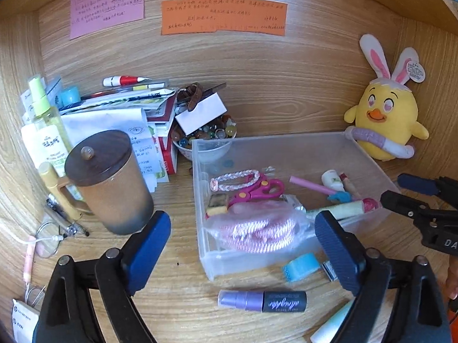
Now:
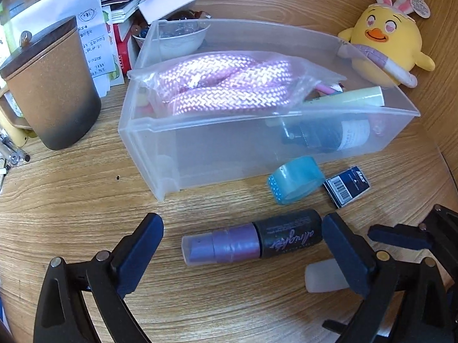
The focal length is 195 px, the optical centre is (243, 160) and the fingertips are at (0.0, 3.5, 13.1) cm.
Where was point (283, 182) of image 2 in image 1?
[291, 271]
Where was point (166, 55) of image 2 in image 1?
[203, 162]
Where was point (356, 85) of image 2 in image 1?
[357, 166]
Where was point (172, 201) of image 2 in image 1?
[219, 281]
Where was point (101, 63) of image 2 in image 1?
[149, 165]
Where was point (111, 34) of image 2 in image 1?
[157, 145]
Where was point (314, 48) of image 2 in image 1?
[323, 143]
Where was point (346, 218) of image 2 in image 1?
[334, 288]
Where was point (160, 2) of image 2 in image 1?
[195, 116]
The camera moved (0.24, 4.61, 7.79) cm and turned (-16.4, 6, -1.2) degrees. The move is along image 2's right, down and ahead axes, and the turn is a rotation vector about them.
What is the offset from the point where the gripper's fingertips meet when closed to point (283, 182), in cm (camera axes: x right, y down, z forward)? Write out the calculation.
Match in image 1: (291, 271)
Lens distortion: too large to triangulate
Estimated depth ≈ 12.3 cm
Right of the camera = (x − centre x) × depth / focal length = (283 − 243) × 12.3 / 195 = 2.5 cm
Down from the camera = (y − centre y) × depth / focal length = (182 − 160) × 12.3 / 195 = 1.4 cm
From the fingertips = (right, down, depth) − fingertips = (2.5, 1.4, 12.3) − (0.0, 3.5, 13.1) = (2.5, -2.1, -0.8) cm
Between the fingers? no
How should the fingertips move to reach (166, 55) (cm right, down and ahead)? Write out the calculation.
Match in image 1: (203, 162)
Lens distortion: too large to triangulate
Estimated depth ≈ 19.4 cm
Right of the camera ≈ -9.0 cm
Down from the camera ≈ -12.4 cm
From the fingertips = (right, down, depth) − fingertips = (-9.0, -12.4, 19.4) − (0.0, 3.5, 13.1) = (-9.0, -15.9, 6.3) cm
Between the fingers? no
